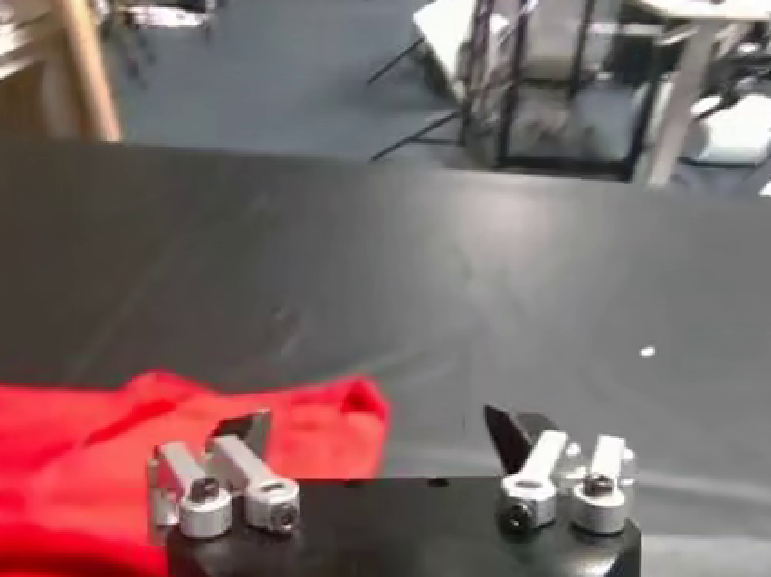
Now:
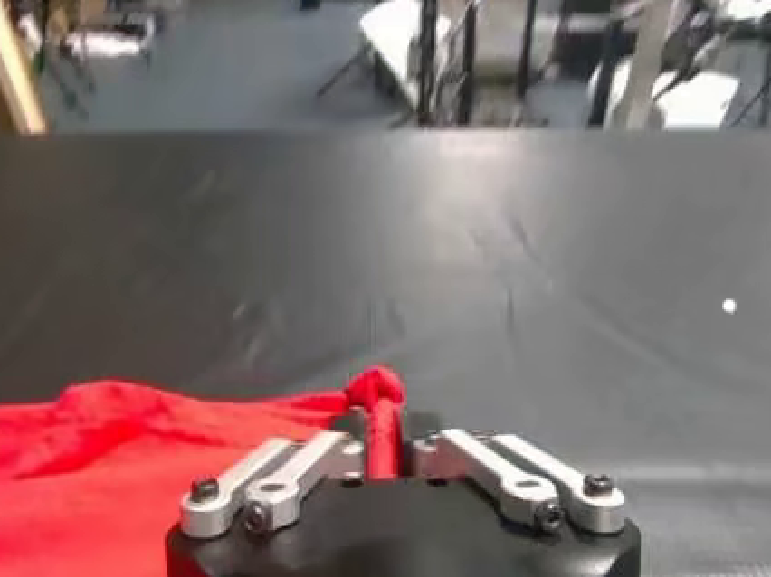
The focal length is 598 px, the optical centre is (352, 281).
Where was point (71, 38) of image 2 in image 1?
[135, 8]
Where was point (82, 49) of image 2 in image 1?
[145, 19]
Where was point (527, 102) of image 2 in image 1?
[575, 107]
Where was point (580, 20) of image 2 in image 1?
[637, 27]
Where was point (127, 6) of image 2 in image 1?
out of view
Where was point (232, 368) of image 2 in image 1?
[275, 360]
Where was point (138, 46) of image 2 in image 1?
[198, 20]
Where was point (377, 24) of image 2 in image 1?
[429, 21]
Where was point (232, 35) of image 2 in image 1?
[289, 16]
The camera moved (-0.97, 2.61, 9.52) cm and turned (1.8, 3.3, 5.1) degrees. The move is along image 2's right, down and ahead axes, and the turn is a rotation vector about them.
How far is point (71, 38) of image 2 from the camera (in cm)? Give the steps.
Match in image 1: (135, 8)
Lens distortion: small
Corrected for the turn = (135, 8) rotated by (-1.8, -3.3, -5.1) degrees = (75, 46)
Parallax in y = 46 − 38 = 8 px, too small to triangulate
Estimated depth ≈ 424.7 cm
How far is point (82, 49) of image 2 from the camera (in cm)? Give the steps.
Match in image 1: (145, 19)
Lens distortion: small
Corrected for the turn = (145, 19) rotated by (-1.8, -3.3, -5.1) degrees = (86, 56)
Parallax in y = 56 − 49 = 7 px, too small to triangulate
Estimated depth ≈ 392.8 cm
